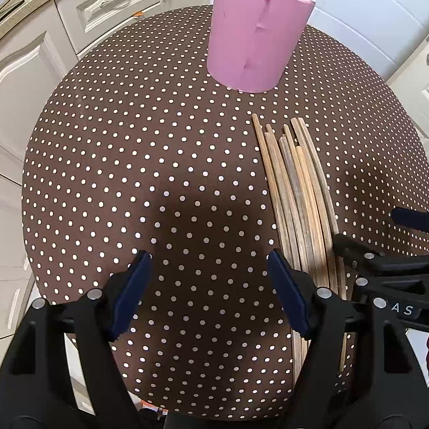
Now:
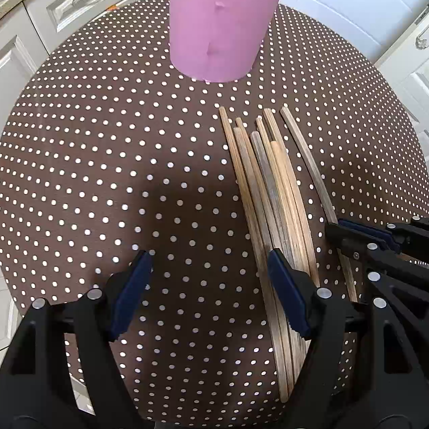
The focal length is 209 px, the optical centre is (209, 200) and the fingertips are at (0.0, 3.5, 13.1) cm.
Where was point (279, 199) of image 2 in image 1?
[301, 195]
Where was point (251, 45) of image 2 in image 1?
[280, 61]
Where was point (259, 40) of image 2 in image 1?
[287, 57]
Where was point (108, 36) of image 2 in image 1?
[146, 41]
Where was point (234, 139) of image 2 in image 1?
[265, 141]
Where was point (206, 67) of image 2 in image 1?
[241, 78]
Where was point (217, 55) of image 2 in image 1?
[253, 69]
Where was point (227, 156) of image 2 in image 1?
[258, 156]
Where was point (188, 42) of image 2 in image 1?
[227, 55]
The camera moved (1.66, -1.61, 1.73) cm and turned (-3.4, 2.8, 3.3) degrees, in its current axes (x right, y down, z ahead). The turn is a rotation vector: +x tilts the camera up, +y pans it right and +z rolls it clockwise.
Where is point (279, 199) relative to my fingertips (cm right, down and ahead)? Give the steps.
Match in image 1: (301, 195)
Lens distortion: small
Corrected for the turn = (301, 195) rotated by (3.4, -2.8, -3.3) degrees = (289, 178)
Disparity in y = 178 - 199 = -21 px
Pixels from centre = 178 - 200 = -22 px
Depth = (focal length * move down - pixels from centre * move ahead) / disparity = (209 * (-1.61) - (-22) * 1.73) / (-21) = (-336.49 - (-38.06)) / (-21) = -298.43 / (-21) = 14.2 cm
Right of the camera = (x - centre x) * depth / focal length = (279 - 209) * 14.2 / 209 = 4.8 cm
Down from the camera = (y - centre y) * depth / focal length = (199 - 200) * 14.2 / 209 = -0.1 cm
From the fingertips = (right, down, depth) - fingertips = (4.8, -0.1, 14.2) - (0.0, 3.5, 13.1) = (4.8, -3.6, 1.1) cm
Between the fingers? no
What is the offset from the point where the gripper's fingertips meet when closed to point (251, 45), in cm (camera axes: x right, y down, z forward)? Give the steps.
Match in image 1: (280, 61)
Lens distortion: too large to triangulate
Depth ~ 12.2 cm
Right of the camera ~ 3.1 cm
Down from the camera ~ -11.6 cm
From the fingertips = (right, down, depth) - fingertips = (3.1, -11.6, 12.2) - (0.0, 3.5, 13.1) = (3.1, -15.1, -0.9) cm
Between the fingers? no
